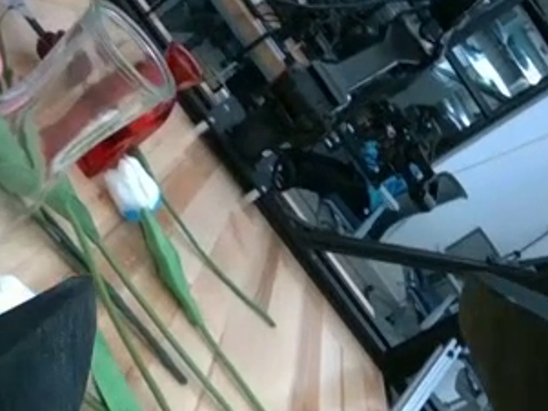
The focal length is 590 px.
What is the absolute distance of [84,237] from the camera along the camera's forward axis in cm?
36.0

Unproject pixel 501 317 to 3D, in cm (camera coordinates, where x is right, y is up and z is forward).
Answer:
(3.6, -1.8, 9.6)

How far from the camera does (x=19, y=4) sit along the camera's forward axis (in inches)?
19.04

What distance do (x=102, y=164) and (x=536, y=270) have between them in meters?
0.575

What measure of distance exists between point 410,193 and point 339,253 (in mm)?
1227

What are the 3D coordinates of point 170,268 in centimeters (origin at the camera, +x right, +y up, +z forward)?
(-7.9, -4.7, 43.9)

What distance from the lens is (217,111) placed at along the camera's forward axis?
77.3cm

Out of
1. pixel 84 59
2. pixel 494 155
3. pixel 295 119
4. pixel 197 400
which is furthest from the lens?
pixel 494 155

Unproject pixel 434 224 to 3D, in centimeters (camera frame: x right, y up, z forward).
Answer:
(136.9, -16.3, 520.9)

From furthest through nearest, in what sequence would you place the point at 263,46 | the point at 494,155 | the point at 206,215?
1. the point at 494,155
2. the point at 263,46
3. the point at 206,215

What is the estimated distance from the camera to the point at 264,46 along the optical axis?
6.480 feet

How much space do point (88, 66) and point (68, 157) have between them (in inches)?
1.62

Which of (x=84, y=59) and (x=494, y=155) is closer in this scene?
(x=84, y=59)

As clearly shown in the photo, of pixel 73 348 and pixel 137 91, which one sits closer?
pixel 73 348

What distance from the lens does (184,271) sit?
0.483 m

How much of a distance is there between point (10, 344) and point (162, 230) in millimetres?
424

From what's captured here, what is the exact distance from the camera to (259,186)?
75.9 centimetres

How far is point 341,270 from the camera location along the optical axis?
849 mm

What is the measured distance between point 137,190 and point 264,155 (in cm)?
34.8

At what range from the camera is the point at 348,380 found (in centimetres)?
68.6

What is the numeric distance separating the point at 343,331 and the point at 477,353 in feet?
2.263

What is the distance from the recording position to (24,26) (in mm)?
482
